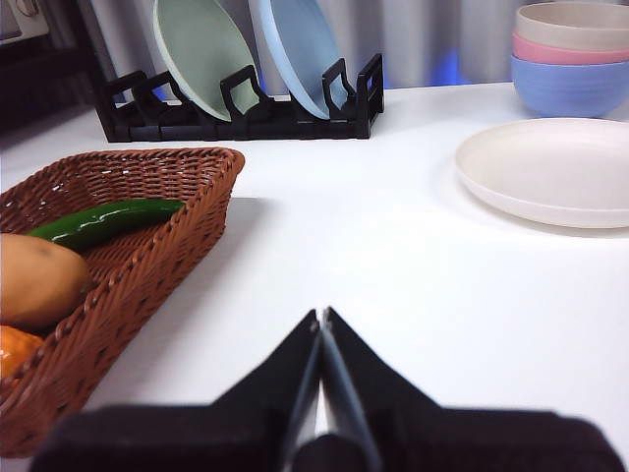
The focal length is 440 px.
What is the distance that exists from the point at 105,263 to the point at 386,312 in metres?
0.23

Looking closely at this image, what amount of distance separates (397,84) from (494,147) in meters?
0.35

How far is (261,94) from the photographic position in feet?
2.24

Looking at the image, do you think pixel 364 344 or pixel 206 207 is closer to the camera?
pixel 364 344

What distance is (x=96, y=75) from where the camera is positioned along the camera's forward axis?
851mm

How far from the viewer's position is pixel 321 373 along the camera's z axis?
115 millimetres

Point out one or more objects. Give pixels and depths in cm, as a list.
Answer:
- basket [138,256]: 25.9 cm

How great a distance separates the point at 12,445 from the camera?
0.21m

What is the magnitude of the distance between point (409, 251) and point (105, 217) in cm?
24.8

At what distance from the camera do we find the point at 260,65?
0.78 metres

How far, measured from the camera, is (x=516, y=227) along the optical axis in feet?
1.16

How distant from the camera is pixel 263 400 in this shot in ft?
0.26

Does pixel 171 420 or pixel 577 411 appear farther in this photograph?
pixel 577 411

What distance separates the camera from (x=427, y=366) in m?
0.25

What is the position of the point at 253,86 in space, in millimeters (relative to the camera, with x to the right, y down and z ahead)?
(-104, -224, 669)

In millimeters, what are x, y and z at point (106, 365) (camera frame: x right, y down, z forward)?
(-128, 78, 264)

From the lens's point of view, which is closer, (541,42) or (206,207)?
(206,207)

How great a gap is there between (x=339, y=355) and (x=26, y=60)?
2.833 ft
